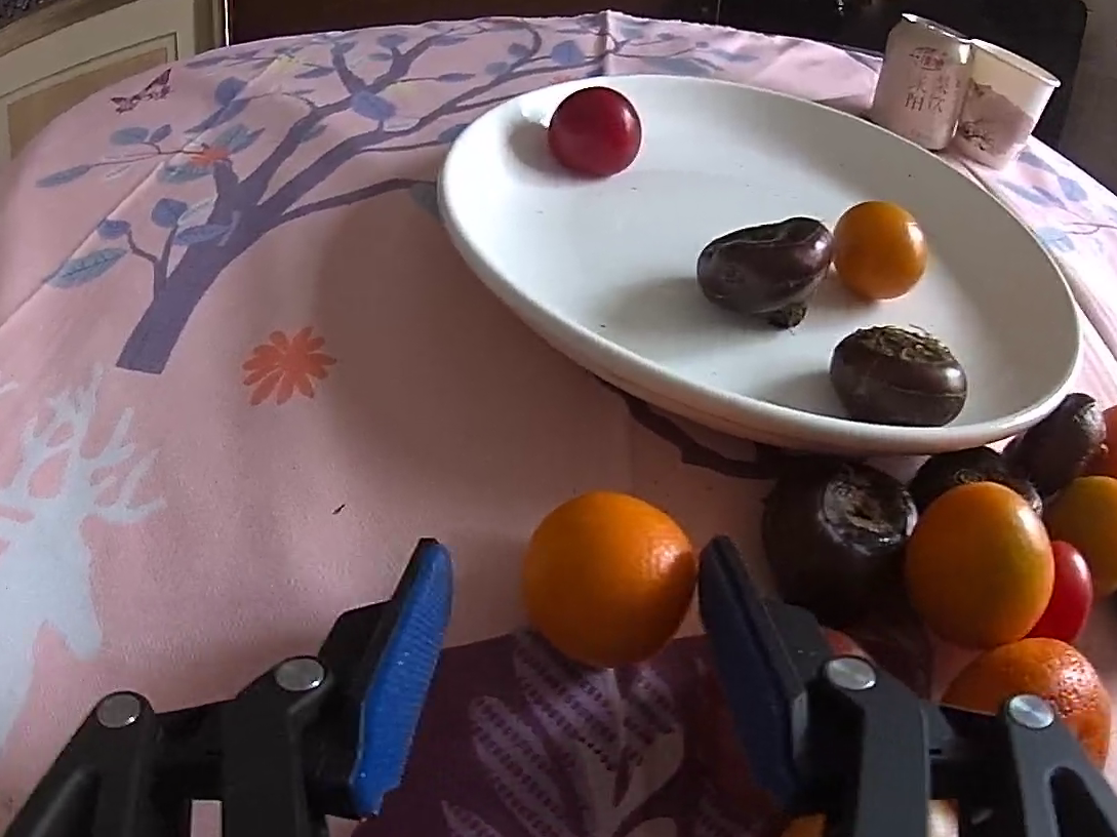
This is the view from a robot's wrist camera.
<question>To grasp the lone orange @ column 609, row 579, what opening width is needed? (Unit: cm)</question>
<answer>approximately 3.4 centimeters</answer>
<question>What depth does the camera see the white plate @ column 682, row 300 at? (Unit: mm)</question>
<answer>approximately 211 millimeters</answer>
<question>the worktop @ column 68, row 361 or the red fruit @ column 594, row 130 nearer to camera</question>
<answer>the worktop</answer>
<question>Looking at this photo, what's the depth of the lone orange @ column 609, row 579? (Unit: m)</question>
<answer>approximately 0.111 meters</answer>
